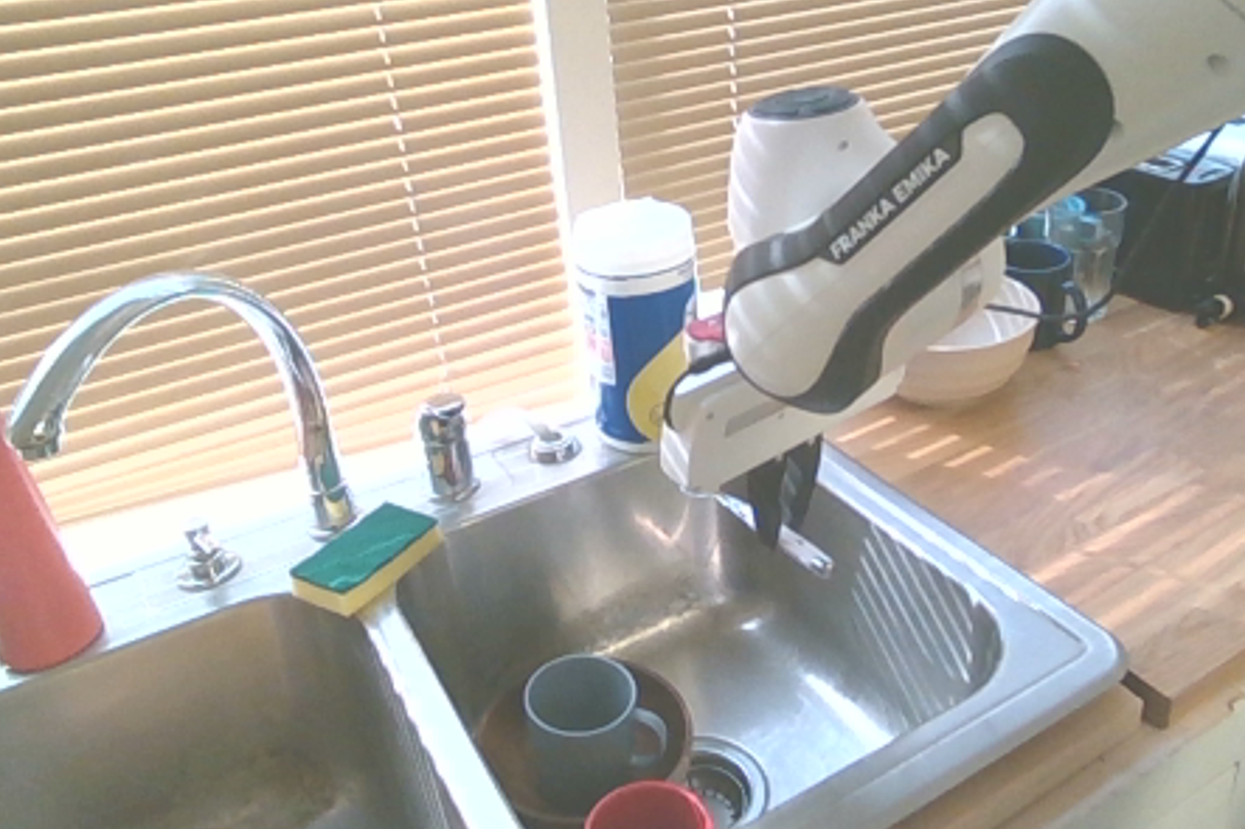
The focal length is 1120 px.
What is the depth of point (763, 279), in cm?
57.6
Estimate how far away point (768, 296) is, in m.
0.573
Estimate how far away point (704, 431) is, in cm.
71.7
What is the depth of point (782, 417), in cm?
76.2
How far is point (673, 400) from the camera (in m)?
0.710
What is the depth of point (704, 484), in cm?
73.9
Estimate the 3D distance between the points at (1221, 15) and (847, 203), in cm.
17.9
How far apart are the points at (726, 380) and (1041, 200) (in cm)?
29.4
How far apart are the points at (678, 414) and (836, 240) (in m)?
0.221
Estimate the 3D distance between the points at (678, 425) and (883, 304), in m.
0.229
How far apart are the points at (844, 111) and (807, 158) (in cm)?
3.7
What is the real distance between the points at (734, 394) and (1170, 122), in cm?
34.1
